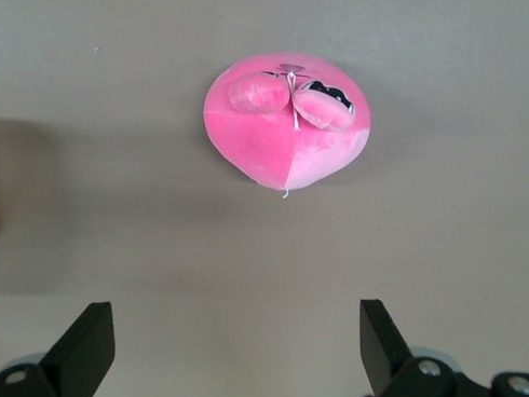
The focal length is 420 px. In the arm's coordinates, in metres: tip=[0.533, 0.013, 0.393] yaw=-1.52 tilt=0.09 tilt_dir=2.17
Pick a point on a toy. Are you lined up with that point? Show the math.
Toy: pixel (287, 118)
Where the gripper would land: (270, 171)
Offset right in the picture ≈ 0.017 m
Offset up in the picture ≈ 0.057 m
Picture right, in the arm's axes = (cos(yaw), sin(yaw)) = (cos(-1.52), sin(-1.52)) = (0.051, -0.999)
Picture up, in the arm's axes = (-sin(yaw), cos(yaw)) = (0.999, 0.051)
Move = offset right · picture right + offset up · picture up = 0.017 · (0.051, -0.999) + 0.057 · (0.999, 0.051) = (0.058, -0.014) m
Target = tip + move = (0.533, 0.013) + (0.058, -0.014) = (0.591, -0.001) m
Length of the move = √(0.058² + (-0.014)²) = 0.060 m
Lined up (within 0.02 m)? 0.060 ≥ 0.02, so no
